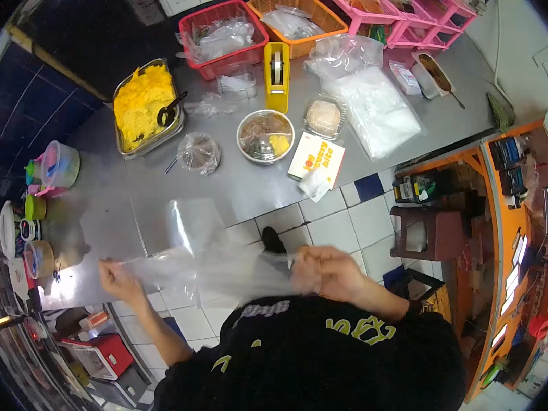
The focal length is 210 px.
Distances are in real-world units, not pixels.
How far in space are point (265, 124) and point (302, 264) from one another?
343mm

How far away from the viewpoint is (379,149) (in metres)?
0.49

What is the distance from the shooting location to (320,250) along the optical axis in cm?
26.5

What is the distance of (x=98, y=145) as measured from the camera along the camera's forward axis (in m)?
0.51

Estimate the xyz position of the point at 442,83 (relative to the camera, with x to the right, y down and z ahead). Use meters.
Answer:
(0.553, -0.400, 0.437)

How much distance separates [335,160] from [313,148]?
5.8cm

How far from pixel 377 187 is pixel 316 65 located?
1.07 meters

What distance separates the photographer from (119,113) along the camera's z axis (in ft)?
1.42

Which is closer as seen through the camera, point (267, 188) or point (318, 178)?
point (318, 178)

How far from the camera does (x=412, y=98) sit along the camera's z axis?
516mm

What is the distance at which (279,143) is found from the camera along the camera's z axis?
1.475 ft

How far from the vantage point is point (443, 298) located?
0.88 metres

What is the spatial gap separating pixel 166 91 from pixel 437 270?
78.06 inches

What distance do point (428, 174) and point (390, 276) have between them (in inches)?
30.49

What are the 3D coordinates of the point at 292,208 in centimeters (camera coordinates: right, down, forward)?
(11.9, 2.2, 133.9)

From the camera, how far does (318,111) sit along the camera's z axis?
467mm

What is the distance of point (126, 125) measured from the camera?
0.45 metres

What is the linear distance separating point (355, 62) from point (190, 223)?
0.59 metres

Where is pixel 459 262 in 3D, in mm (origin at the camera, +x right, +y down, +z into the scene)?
(1324, 412, 1031)
